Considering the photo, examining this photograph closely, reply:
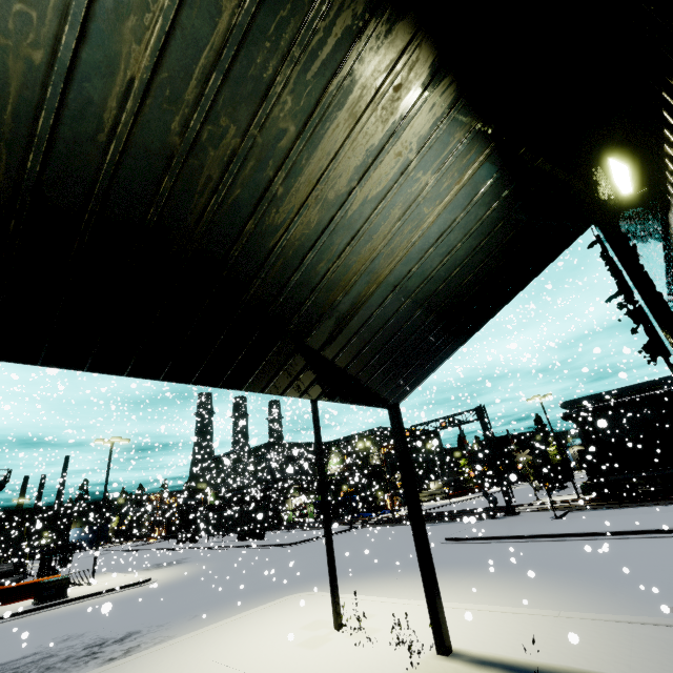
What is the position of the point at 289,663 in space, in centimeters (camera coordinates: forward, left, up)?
(767, 107, -744)

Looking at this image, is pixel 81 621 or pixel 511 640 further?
pixel 81 621

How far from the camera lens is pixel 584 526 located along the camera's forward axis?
60.1 feet

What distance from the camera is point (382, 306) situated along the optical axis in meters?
6.14

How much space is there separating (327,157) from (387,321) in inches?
132

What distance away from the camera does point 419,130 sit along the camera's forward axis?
4.11 metres

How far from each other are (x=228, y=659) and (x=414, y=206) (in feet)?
36.5

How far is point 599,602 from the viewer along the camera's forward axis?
912 cm

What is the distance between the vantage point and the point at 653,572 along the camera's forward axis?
1071cm

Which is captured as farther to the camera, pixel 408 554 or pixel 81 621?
pixel 408 554

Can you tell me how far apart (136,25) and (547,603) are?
1432cm

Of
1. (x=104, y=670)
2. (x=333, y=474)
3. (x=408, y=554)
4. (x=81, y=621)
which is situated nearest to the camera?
(x=104, y=670)

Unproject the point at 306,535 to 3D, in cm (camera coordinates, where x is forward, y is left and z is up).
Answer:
(3525, 314, -2087)

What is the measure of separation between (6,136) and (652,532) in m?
23.5

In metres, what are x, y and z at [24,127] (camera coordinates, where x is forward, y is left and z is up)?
(2.74, 2.54, 1.70)

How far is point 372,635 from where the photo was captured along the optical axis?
8430mm

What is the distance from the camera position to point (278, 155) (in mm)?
3656

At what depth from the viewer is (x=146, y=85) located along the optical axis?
2859 millimetres

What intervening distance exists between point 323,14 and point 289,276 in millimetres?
2772

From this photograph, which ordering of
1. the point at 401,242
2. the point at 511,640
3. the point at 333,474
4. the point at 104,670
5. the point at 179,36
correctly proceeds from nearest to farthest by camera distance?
the point at 179,36
the point at 401,242
the point at 511,640
the point at 104,670
the point at 333,474

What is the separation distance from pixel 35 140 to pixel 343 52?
2848mm

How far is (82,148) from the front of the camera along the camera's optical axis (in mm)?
2975
